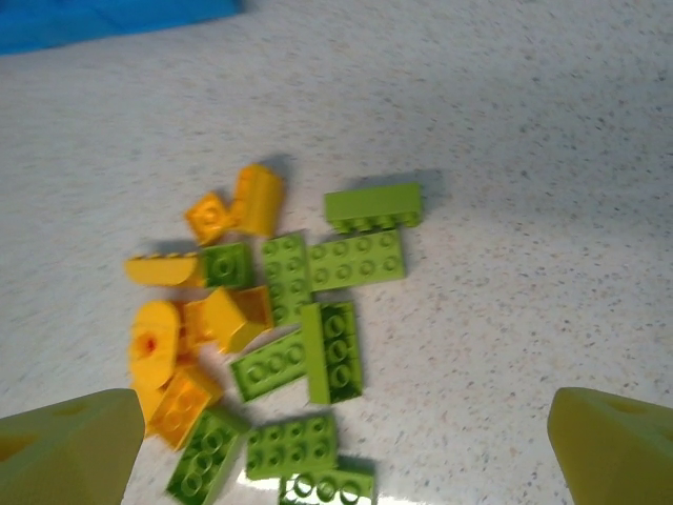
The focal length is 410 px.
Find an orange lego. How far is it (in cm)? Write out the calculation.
Position in the image: (208, 218)
Edge pixels: (193, 233), (224, 206)
Size in pixels = √((224 - 193)² + (233 - 206)²) = 41 px
Actual size ≈ 3.3 cm
Distance from the camera = focal length · actual size / size in pixels = 410 · 3.3 / 41 = 33.0 cm
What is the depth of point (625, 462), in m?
0.07
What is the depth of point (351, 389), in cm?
27.0
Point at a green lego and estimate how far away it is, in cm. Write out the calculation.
Position in the image: (368, 258)
Edge pixels: (310, 267), (401, 253)
Size in pixels = √((401 - 310)² + (267 - 253)²) = 92 px
Actual size ≈ 6.3 cm
Distance from the camera = focal length · actual size / size in pixels = 410 · 6.3 / 92 = 28.1 cm
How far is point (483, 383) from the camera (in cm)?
26.4
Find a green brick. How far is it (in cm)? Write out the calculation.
Position in the image: (384, 207)
Edge pixels: (325, 213), (422, 203)
Size in pixels = √((422 - 325)² + (213 - 203)²) = 98 px
Actual size ≈ 6.3 cm
Distance from the camera = focal length · actual size / size in pixels = 410 · 6.3 / 98 = 26.4 cm
